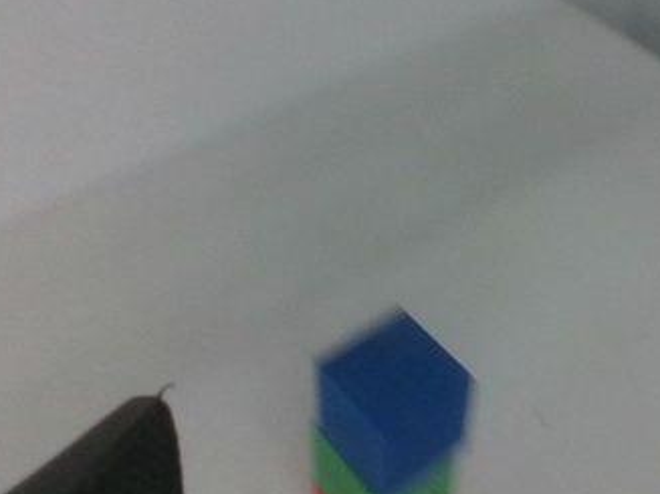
Q1. depth of point (198, 269)
Round it.
A1. Somewhere near 66 cm.

Q2. How far off is point (128, 200) from whoever took this picture? Round it.
A2. Depth: 71 cm.

Q3. How far from the camera would you say point (146, 17) is? Round it.
A3. Around 65 cm.

Q4. How far from the camera would you say point (140, 283) is? Round it.
A4. Maybe 65 cm.

Q5. If you measured straight from point (198, 269) to the blue cube at (394, 402) with a ruler, what would you get? Round it.
A5. My estimate is 29 cm.

Q6. How long would a straight line from point (128, 200) to point (140, 283) be? Round it.
A6. 9 cm or so.

